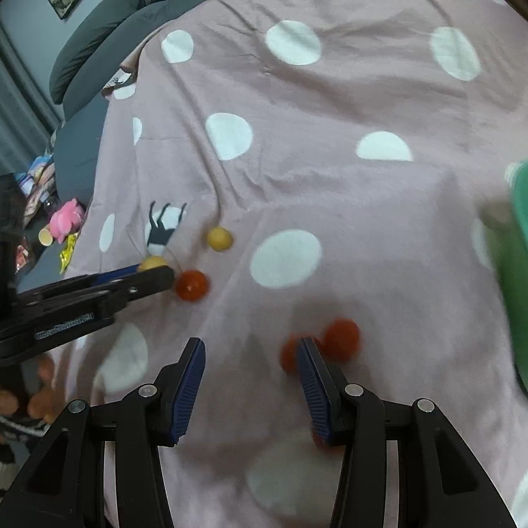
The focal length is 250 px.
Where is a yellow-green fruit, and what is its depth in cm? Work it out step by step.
Location: (218, 239)
Opposite edges: (210, 230), (228, 248)
Apparent span = √((228 - 210)² + (248 - 230)²) = 25 px
True span ≈ 2.8 cm
Distance = focal length × true span / apparent span = 250 × 2.8 / 25 = 28.0 cm
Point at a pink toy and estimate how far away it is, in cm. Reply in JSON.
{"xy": [67, 219], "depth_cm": 55.5}
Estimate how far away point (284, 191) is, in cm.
26.9
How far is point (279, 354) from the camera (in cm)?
17.0
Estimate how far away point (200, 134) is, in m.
0.288
